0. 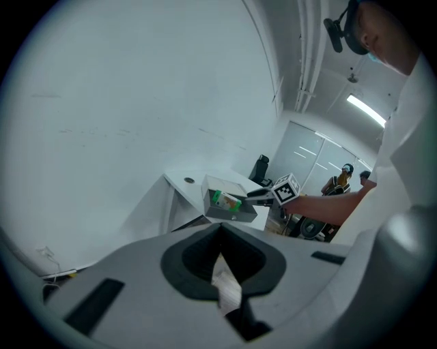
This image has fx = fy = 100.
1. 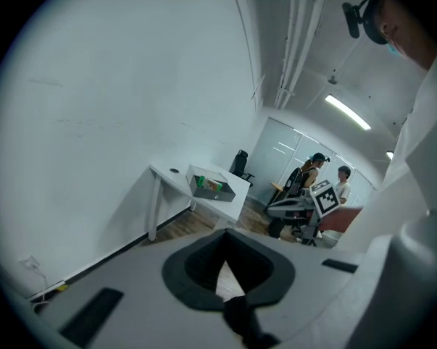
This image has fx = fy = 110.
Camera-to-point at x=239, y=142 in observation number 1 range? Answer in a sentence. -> I'd say 2295mm.
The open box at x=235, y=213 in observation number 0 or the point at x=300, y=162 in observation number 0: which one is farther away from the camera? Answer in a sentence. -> The point at x=300, y=162 in observation number 0 is farther.
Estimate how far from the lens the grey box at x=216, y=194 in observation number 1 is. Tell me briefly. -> Roughly 523mm.
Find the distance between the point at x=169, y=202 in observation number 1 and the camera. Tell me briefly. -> Estimated at 951mm.
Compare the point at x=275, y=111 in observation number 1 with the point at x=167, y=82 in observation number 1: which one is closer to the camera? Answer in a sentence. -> Pretty sure it's the point at x=167, y=82 in observation number 1.
